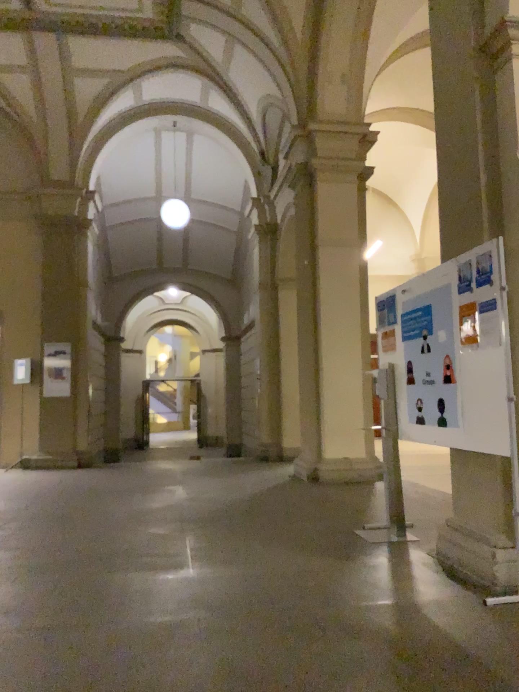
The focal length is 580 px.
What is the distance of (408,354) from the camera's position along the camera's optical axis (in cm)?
435

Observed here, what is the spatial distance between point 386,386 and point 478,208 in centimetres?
183

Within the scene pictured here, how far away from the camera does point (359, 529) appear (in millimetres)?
4609

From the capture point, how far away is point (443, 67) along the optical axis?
13.0ft

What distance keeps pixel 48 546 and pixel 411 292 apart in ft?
10.7

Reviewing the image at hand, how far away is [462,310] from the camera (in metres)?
3.56

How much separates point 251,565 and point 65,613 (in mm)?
1215

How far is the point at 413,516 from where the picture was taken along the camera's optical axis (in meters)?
4.91

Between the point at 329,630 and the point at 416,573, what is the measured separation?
102 cm

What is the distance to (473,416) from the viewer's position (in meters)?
3.54

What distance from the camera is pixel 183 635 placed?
265cm

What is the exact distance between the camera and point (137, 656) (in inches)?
96.3

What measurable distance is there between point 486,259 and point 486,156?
25.9 inches

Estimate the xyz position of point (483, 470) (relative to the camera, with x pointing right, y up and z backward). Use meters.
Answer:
(1.38, -0.80, -3.52)

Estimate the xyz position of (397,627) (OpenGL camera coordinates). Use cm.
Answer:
(65, -135, -269)

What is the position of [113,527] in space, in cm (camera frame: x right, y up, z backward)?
(-120, -156, -478)

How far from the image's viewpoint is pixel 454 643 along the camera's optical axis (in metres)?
2.52
